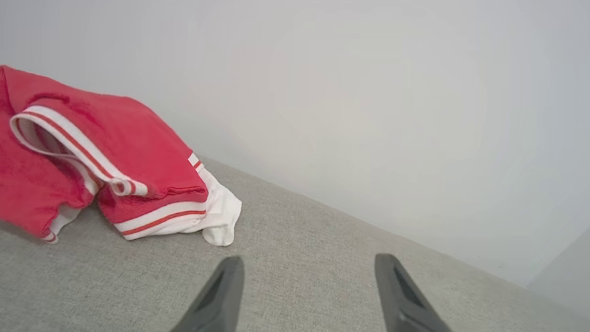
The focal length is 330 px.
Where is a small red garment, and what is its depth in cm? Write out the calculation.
Location: (39, 143)
Endpoints: (32, 233), (69, 87)
Apparent span = sqrt((69 - 32)^2 + (233 - 87)^2) = 151 px
Physical span ≈ 10.3 cm
Distance from the camera = focal length * physical span / apparent span = 330 * 10.3 / 151 = 22.5 cm
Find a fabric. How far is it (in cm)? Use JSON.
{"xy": [30, 324], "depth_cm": 18.4}
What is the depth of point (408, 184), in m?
0.631
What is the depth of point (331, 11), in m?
0.472
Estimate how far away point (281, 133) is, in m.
0.567
